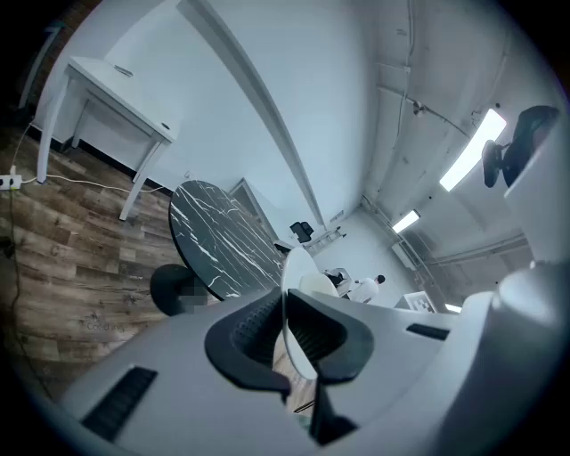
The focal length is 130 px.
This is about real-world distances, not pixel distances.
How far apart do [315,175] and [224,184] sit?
1.39 meters

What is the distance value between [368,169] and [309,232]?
2066 millimetres

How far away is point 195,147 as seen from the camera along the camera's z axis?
1039 millimetres

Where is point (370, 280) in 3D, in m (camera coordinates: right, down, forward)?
(1.815, 1.228, 2.457)

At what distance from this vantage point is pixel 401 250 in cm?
301.7

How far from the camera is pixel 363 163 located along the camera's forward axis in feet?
8.04

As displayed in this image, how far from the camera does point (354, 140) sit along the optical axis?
1844 millimetres

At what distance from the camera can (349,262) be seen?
3745 millimetres

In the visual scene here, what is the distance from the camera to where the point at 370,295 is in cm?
232.3

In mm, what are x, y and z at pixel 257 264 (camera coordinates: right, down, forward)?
(-139, 203, 650)

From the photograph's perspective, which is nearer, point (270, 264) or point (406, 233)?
point (270, 264)

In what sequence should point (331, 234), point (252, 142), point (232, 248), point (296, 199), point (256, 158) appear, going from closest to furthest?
point (232, 248)
point (252, 142)
point (256, 158)
point (296, 199)
point (331, 234)

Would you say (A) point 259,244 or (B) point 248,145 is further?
(B) point 248,145

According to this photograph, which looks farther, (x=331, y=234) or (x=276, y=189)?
(x=331, y=234)

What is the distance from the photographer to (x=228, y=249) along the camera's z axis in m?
0.53

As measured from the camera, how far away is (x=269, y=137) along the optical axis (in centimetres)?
133.9

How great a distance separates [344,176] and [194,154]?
8.253 feet

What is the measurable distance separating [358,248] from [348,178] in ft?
7.58

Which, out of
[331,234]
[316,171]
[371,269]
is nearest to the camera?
[316,171]

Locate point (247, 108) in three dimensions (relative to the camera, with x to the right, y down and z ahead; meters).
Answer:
(-0.360, -1.093, 0.999)

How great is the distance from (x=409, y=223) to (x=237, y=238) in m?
3.17

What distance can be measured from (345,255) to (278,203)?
2864 mm

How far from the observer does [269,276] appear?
26.05 inches
